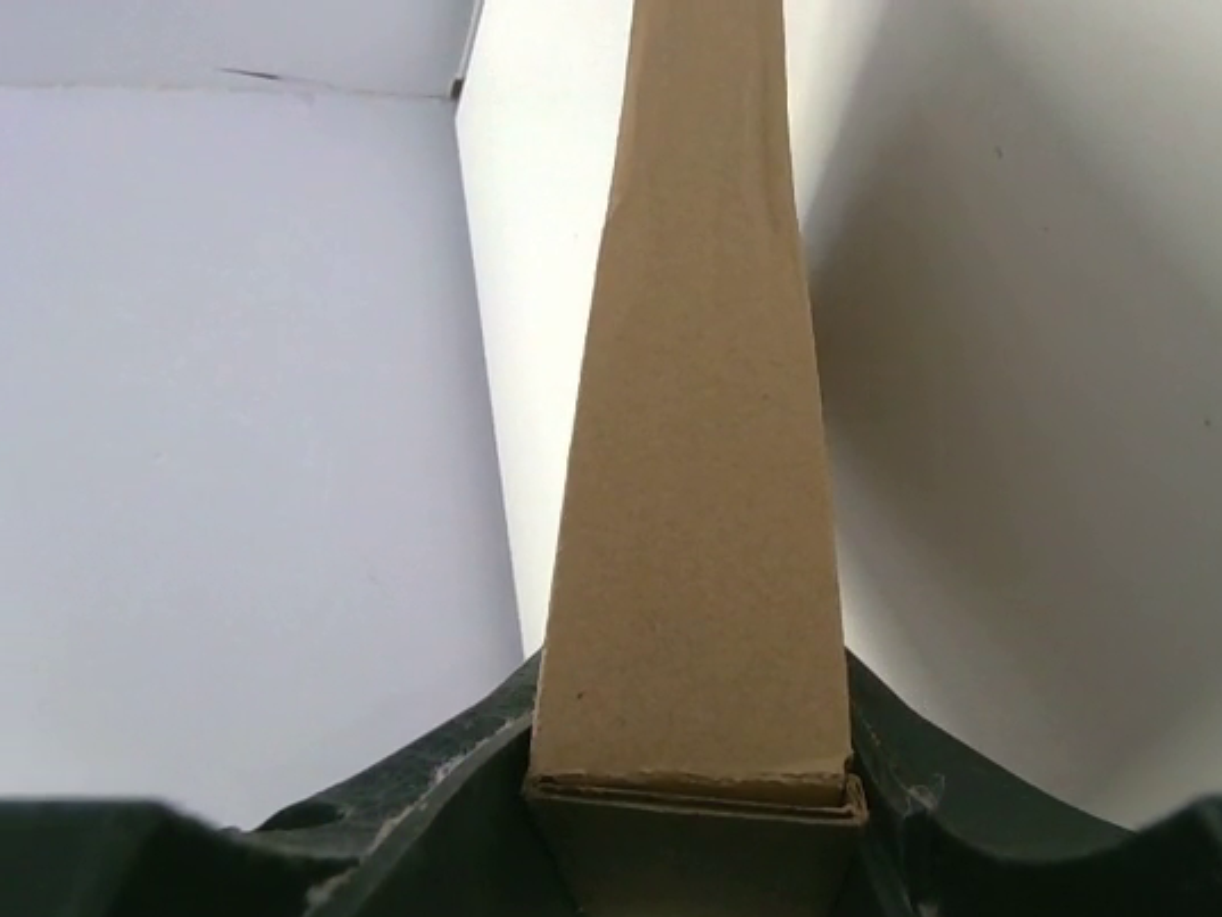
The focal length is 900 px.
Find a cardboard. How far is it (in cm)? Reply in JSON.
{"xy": [690, 786], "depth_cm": 8.5}
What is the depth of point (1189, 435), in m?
0.15
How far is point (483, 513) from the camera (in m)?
0.88
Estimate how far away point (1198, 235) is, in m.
0.15
